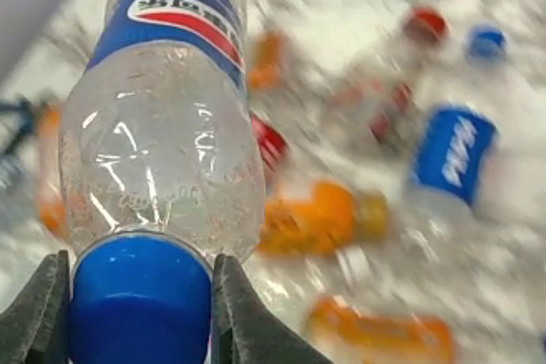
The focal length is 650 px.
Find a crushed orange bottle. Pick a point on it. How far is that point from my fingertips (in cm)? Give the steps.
Where the fingertips would meet: pixel (152, 268), depth ≈ 14.9 cm
Crushed orange bottle: pixel (314, 218), depth ≈ 53.4 cm
Ahead = object depth − fingertip depth = 53.4 − 14.9 = 38.5 cm
Right of the fingertips ≈ 11.8 cm
Down from the fingertips ≈ 1.0 cm
Straight-line distance = √(ahead² + right² + down²) = √(38.5² + 11.8² + 1.0²) = 40.3 cm
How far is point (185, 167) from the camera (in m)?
0.157
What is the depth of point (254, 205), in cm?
16.9
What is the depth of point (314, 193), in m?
0.540
